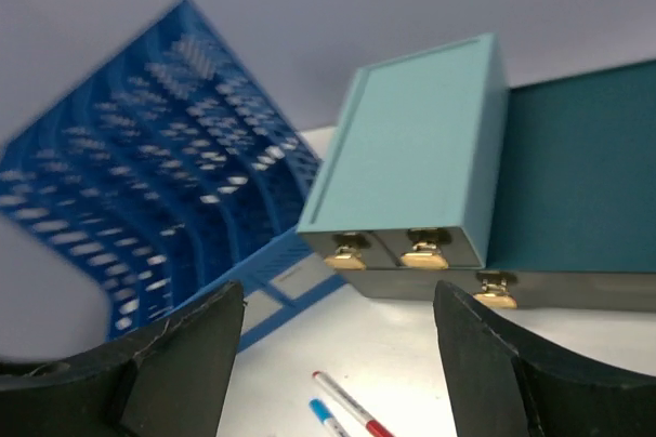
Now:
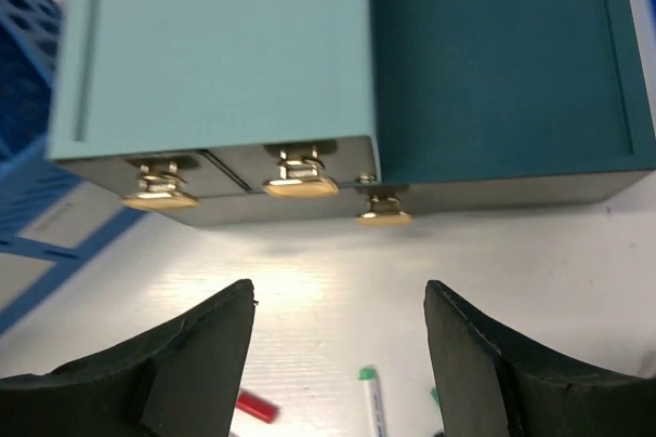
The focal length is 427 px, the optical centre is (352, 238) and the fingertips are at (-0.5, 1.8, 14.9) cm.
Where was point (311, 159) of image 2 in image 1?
[432, 243]
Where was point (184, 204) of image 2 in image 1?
[357, 267]
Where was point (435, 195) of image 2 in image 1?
[540, 289]
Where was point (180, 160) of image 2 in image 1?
[360, 240]
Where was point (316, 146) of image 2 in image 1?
[437, 236]
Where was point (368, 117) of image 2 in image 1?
[462, 214]
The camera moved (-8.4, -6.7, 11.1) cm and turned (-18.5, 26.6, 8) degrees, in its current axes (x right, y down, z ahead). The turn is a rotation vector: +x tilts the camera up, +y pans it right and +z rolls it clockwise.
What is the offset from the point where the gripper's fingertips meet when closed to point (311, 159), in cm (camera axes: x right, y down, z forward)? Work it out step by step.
Same point in image 1: (432, 243)
Lens distortion: small
Without the rotation = (432, 243) rotated by (18.5, -26.6, -8) degrees = (217, 99)
Shift in x = 217 − 311 = -94 px
Pixels from centre = 217 − 352 = -135 px
Depth = (focal length × move right − pixels from centre × move ahead) / shift = (427 × (-8.4) − (-135) × 11.1) / (-94) = (-3586.8 − (-1498.5)) / (-94) = -2088.3 / (-94) = 22.2 cm
Right of the camera = (x − centre x) × depth / focal length = (311 − 352) × 22.2 / 427 = -2.1 cm
Down from the camera = (y − centre y) × depth / focal length = (159 − 238) × 22.2 / 427 = -4.1 cm
From the fingertips = (right, down, depth) − fingertips = (-2.1, -4.1, 22.2) − (-0.5, 1.8, 14.9) = (-1.6, -5.9, 7.3) cm
Between the fingers? no
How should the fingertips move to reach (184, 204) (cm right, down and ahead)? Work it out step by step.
Same point in image 1: (357, 267)
Lens distortion: small
Without the rotation = (357, 267) rotated by (18.5, -26.6, -8) degrees = (134, 134)
Shift in y = 134 − 204 = -70 px
Pixels from centre = 134 − 238 = -104 px
Depth = (focal length × move down − pixels from centre × move ahead) / shift = (427 × (-6.7) − (-104) × 11.1) / (-70) = (-2860.9 − (-1154.4)) / (-70) = -1706.5 / (-70) = 24.4 cm
Right of the camera = (x − centre x) × depth / focal length = (184 − 352) × 24.4 / 427 = -9.6 cm
Down from the camera = (y − centre y) × depth / focal length = (204 − 238) × 24.4 / 427 = -1.9 cm
From the fingertips = (right, down, depth) − fingertips = (-9.6, -1.9, 24.4) − (-0.5, 1.8, 14.9) = (-9.1, -3.7, 9.5) cm
Between the fingers? no
